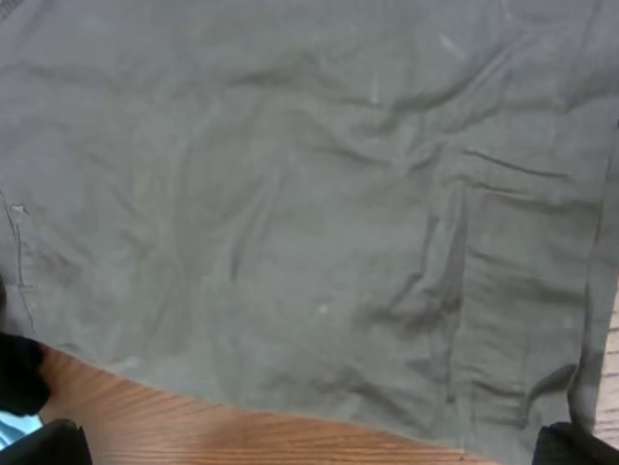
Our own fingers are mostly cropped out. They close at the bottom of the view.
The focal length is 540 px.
### Along the approach direction, how far is the cloth at column 287, row 155 past the fingertips?
A) 291 millimetres
B) 191 millimetres
B

### how much to move the arm left or right and up or down so it lines up with the cloth at column 287, row 155
I need it in millimeters.
13 millimetres left / 5 millimetres up.

